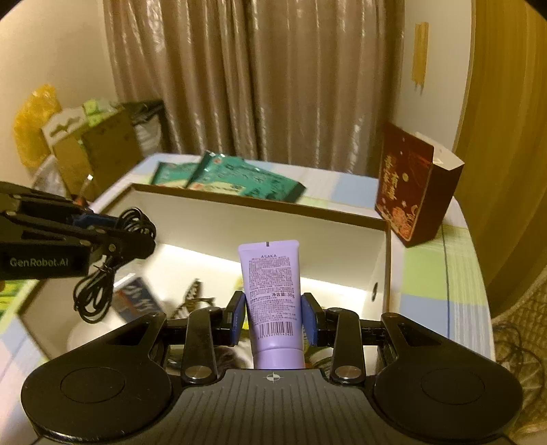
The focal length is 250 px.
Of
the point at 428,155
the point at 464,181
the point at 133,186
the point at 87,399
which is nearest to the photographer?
the point at 87,399

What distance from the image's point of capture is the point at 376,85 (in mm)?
973

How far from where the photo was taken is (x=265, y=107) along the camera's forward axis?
1.21 m

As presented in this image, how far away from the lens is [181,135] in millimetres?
1452

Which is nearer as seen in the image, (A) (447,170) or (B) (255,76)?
(A) (447,170)

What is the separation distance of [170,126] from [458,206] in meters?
1.54

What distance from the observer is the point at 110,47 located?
113.9cm

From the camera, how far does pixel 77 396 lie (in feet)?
0.12

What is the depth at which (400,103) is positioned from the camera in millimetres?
918

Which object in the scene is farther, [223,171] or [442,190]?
[223,171]

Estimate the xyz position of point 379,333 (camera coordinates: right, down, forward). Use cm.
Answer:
(4.0, 3.4, 8.3)

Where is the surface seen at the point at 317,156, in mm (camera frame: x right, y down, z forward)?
(263, -459, 1370)

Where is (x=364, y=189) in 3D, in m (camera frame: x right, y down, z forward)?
(0.182, -0.094, 0.466)

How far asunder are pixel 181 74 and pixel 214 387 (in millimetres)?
1642

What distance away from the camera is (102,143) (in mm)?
949

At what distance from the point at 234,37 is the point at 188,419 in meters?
1.40

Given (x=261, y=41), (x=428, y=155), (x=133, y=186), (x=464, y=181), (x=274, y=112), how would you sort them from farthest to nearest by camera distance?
(x=274, y=112)
(x=261, y=41)
(x=464, y=181)
(x=133, y=186)
(x=428, y=155)

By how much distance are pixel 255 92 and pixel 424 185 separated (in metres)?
1.16

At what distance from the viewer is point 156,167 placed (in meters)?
0.58

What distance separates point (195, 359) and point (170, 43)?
64.94 inches

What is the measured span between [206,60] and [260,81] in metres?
0.35

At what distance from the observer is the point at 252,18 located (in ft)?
2.90
